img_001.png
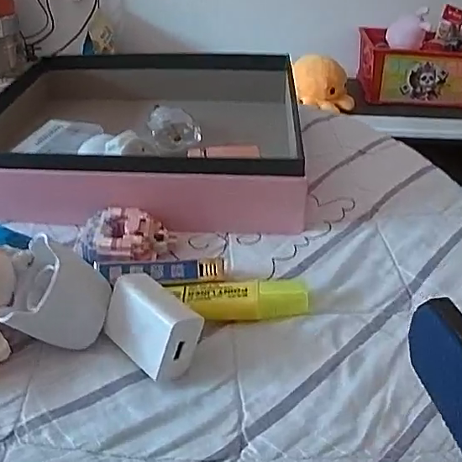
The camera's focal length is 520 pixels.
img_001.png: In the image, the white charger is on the left.
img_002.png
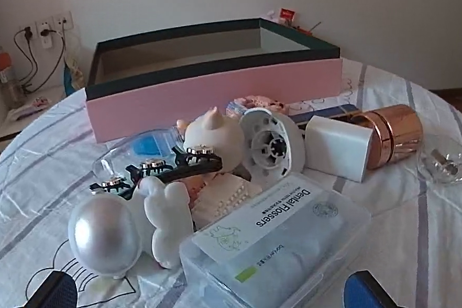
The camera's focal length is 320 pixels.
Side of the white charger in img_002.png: right.
